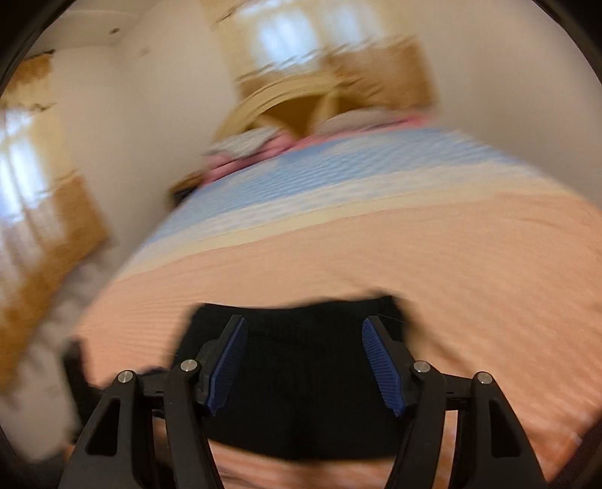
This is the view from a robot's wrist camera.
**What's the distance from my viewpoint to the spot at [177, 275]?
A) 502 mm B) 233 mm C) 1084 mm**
A

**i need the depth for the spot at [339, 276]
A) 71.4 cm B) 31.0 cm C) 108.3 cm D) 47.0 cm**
B

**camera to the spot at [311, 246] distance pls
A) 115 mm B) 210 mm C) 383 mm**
C

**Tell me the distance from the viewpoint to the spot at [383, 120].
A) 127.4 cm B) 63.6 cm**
A

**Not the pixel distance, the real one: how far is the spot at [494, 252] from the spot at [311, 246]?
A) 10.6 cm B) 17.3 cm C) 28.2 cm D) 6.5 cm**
C

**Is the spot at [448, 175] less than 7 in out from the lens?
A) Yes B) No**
B

